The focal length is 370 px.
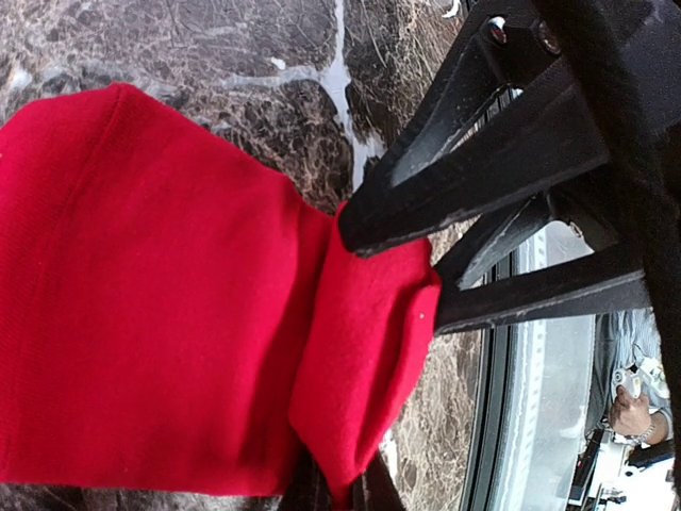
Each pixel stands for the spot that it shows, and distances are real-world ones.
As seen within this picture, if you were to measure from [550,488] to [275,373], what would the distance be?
0.439 m

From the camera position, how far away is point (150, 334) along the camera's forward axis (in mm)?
65

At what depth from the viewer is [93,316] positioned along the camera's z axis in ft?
0.188

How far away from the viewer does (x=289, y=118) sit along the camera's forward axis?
3.91 inches

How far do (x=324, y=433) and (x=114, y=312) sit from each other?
0.162 ft

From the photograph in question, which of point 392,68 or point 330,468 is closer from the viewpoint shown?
point 330,468

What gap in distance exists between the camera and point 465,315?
0.288 ft

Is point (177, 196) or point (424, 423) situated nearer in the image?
point (177, 196)

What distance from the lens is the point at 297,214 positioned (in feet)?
0.295

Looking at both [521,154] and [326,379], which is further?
[326,379]

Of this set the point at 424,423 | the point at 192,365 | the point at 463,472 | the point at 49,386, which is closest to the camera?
the point at 49,386

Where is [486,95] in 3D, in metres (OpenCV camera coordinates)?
(0.038, -0.040, 0.079)

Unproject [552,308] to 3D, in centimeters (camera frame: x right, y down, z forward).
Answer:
(5.3, 1.2, 7.6)

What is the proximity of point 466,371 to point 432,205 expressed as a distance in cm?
12.5

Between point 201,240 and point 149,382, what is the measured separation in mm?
32

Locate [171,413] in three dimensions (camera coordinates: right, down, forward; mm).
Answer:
(-33, 32, 66)

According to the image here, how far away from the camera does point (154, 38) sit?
71mm

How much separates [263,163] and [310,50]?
46 mm

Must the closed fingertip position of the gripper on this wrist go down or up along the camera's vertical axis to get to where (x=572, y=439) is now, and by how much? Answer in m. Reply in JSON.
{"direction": "down", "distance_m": 0.208}

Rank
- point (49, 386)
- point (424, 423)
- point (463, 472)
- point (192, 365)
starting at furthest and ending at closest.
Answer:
point (463, 472) > point (424, 423) > point (192, 365) > point (49, 386)

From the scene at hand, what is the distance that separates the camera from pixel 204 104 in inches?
3.19

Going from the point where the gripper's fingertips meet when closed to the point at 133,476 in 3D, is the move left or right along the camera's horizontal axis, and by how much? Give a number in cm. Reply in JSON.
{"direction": "left", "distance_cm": 4.3}

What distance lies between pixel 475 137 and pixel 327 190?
0.179 ft

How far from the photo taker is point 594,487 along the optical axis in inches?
23.26

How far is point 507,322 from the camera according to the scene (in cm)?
8.4

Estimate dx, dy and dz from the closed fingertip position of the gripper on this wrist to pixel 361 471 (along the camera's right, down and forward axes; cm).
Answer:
(0.4, -0.7, -2.2)

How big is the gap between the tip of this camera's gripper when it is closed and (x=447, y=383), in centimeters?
7.8
